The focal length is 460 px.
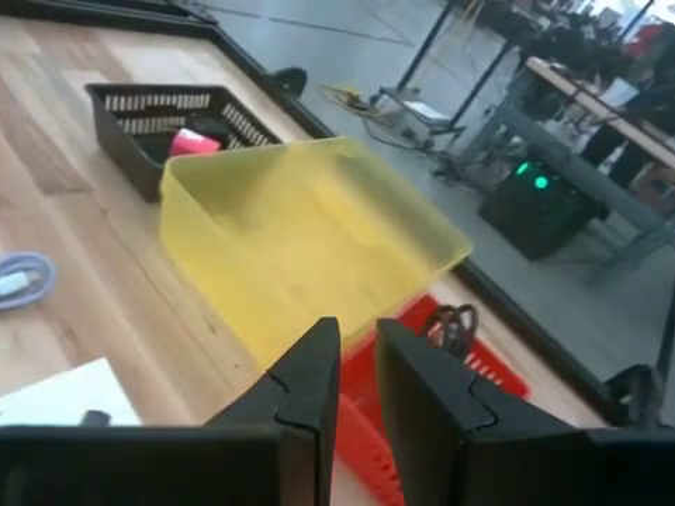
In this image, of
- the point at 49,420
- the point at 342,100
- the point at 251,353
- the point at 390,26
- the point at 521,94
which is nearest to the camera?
the point at 49,420

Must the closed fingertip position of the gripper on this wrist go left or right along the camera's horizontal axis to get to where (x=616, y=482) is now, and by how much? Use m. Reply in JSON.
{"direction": "right", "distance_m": 0.017}

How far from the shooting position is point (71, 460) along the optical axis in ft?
0.113

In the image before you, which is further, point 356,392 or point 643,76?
point 643,76

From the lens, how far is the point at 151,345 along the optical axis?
11.63 inches

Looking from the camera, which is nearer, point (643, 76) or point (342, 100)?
point (643, 76)

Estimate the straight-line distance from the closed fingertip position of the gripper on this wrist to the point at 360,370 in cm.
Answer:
26.3

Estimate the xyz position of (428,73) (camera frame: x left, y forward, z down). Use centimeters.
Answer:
(-68.5, 350.4, -136.5)

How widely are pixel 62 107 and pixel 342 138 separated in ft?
0.916

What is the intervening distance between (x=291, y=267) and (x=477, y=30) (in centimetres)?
333.8

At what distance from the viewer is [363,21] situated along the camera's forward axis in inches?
151.06

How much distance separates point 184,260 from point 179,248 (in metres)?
0.011

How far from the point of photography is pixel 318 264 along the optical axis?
438mm

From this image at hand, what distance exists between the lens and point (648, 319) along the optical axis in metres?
2.976

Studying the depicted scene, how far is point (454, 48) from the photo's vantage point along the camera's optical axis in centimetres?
333.1

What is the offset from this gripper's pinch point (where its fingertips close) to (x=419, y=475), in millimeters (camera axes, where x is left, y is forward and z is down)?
(-9, -32, 19)

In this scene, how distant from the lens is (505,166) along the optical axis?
10.076 ft

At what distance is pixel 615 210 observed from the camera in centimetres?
266.7

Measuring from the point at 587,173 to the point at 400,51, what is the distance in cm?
182.8

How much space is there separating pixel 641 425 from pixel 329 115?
9.209 ft

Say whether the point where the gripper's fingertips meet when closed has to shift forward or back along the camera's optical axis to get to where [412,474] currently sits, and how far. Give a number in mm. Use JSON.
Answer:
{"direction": "back", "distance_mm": 29}

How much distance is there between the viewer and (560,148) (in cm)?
280.4

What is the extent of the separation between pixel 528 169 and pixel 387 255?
2.555m

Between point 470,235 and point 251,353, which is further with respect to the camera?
point 470,235

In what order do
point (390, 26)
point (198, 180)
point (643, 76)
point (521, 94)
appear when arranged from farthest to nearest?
point (390, 26)
point (521, 94)
point (643, 76)
point (198, 180)

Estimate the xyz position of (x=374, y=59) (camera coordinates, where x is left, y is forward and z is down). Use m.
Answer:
(-0.309, 3.861, -1.630)

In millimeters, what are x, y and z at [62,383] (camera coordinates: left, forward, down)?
(148, 235, 70)
